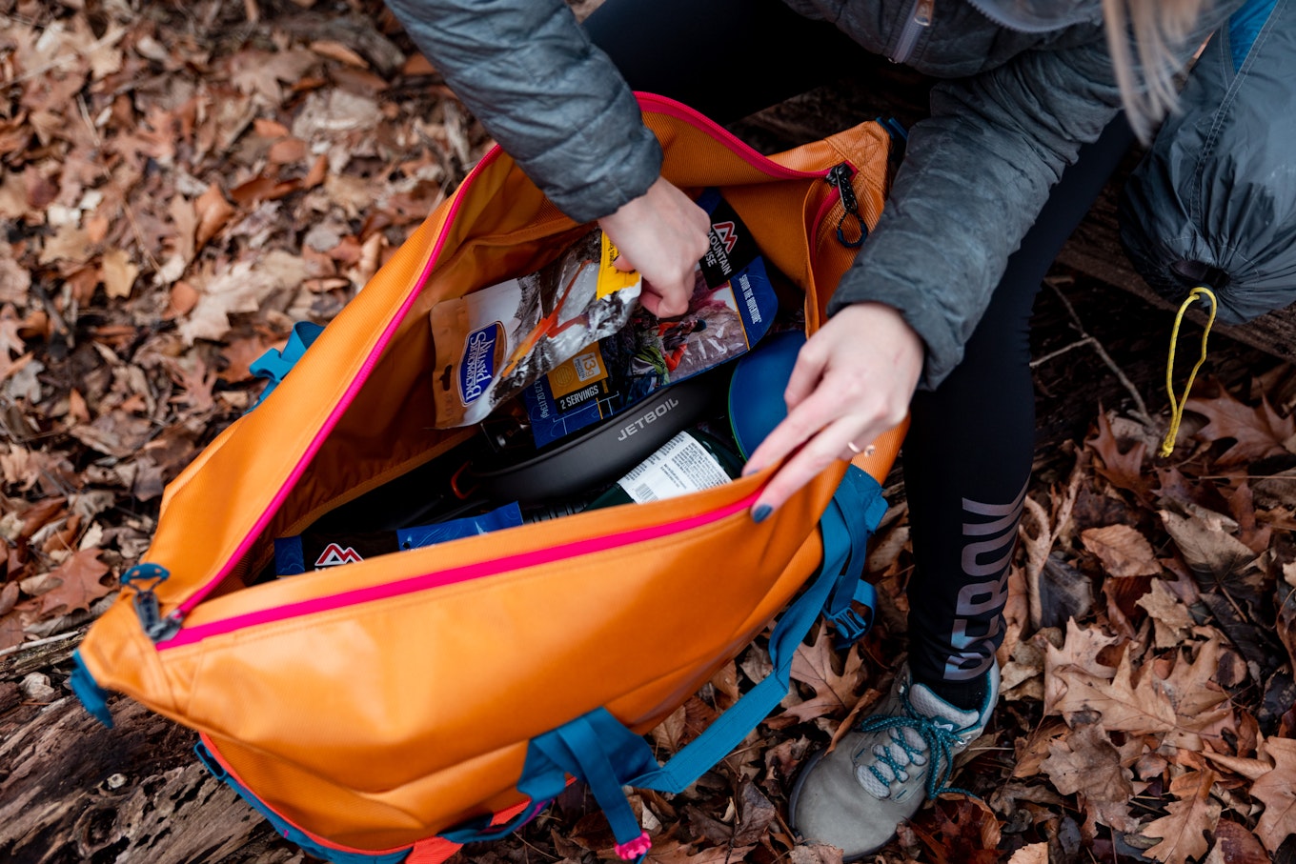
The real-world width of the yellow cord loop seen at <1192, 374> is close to 2.4 cm.
